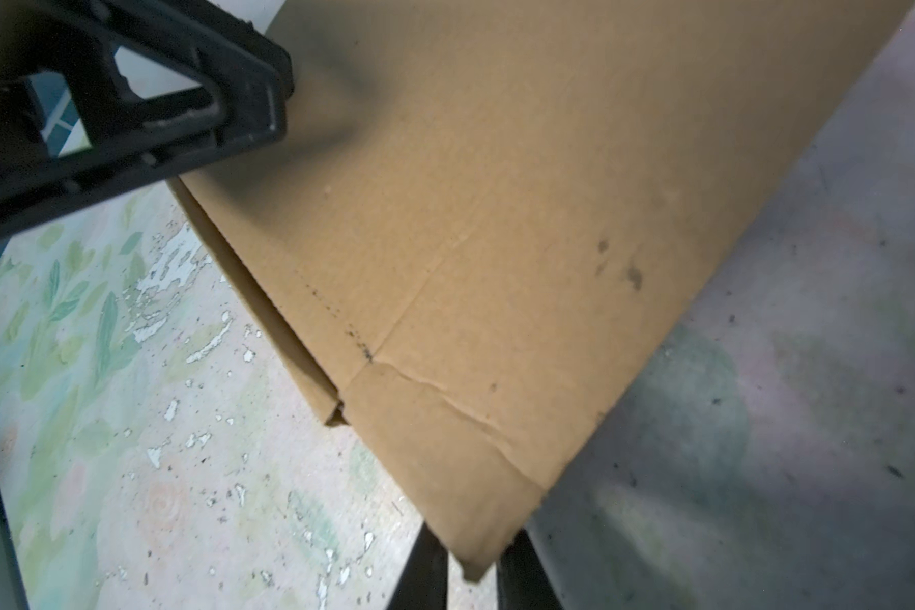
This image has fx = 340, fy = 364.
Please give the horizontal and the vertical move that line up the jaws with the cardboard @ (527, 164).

right: 0.02 m / up: 0.08 m

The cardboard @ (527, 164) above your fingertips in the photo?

yes

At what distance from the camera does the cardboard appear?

0.09 m

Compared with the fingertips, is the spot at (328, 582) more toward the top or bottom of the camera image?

bottom

